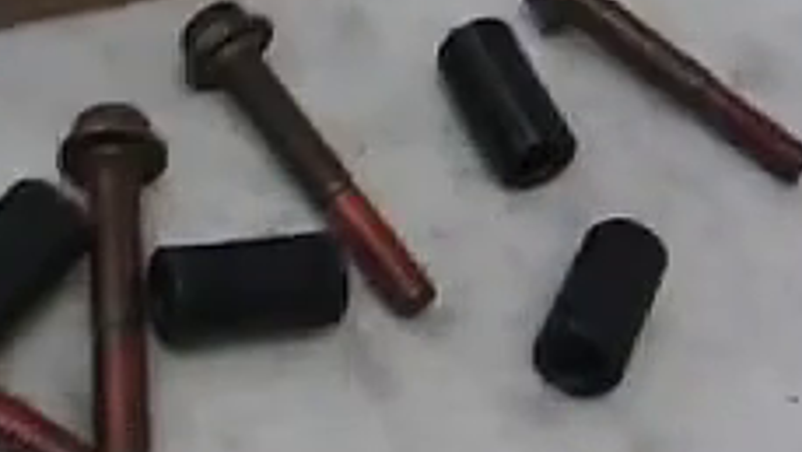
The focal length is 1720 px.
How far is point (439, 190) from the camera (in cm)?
35.2
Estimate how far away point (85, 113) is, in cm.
32.1
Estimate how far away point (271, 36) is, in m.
0.348
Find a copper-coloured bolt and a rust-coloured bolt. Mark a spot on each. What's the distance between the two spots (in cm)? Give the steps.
Copper-coloured bolt: pixel (113, 148), depth ≈ 31.7 cm
Rust-coloured bolt: pixel (222, 43), depth ≈ 34.0 cm
Gap in the image plane ≈ 2.9 cm
Depth gap = 34.0 - 31.7 = 2.3 cm
Total distance = √(gap in the image plane² + depth gap²) = √(2.9² + 2.3²) = 3.7 cm
